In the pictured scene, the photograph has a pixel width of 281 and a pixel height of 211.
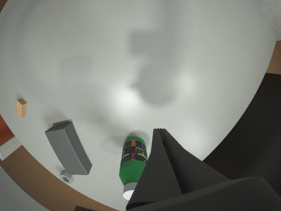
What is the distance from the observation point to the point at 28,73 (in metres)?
0.190

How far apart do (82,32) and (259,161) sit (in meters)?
0.646

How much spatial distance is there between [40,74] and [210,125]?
1.362ft

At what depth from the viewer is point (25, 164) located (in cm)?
126.8

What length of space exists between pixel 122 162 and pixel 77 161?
117mm

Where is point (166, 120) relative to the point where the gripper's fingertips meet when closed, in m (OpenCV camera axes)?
(0.031, 0.002, 0.104)

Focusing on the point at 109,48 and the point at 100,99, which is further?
the point at 100,99

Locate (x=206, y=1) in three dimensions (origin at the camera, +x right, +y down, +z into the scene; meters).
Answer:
(0.154, -0.242, 0.164)

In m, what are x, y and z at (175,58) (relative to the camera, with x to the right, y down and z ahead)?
(0.065, -0.087, 0.201)

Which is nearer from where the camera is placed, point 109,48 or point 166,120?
point 109,48

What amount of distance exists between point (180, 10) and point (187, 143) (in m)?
0.291

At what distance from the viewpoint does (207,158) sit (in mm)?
462

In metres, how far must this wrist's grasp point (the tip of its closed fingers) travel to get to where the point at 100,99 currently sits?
0.137

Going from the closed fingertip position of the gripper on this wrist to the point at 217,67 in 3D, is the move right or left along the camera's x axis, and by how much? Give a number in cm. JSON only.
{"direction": "right", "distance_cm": 14.7}

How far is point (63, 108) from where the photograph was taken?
0.708 feet

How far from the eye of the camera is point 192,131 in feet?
0.787

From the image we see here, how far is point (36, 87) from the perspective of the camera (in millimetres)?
200

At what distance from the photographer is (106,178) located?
0.268 metres

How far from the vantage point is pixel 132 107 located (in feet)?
0.726

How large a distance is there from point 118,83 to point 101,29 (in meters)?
0.112

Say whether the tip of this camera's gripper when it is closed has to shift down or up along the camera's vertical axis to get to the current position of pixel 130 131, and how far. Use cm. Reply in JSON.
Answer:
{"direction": "down", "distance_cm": 2.4}

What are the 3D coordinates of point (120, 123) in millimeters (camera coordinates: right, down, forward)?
(-39, 37, 229)

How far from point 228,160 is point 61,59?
0.647 metres

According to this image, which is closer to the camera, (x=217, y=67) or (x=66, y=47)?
(x=66, y=47)

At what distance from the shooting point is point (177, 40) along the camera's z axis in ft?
0.629
